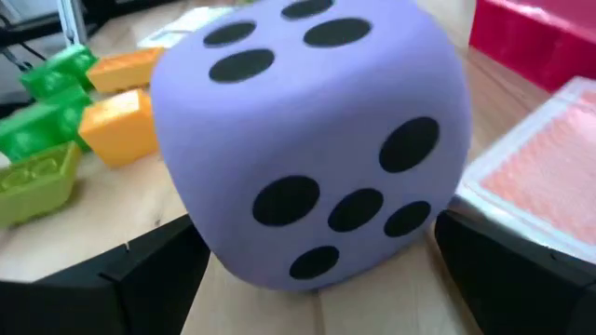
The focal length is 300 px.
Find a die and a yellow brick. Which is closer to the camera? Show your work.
Die: at (313, 125), depth ~ 5.7 cm
Yellow brick: at (116, 130), depth ~ 18.2 cm
Compare the depths: 5.7 < 18.2
Answer: die
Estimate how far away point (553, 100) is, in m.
0.129
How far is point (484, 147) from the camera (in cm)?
14.4
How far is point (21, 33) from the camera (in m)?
0.496
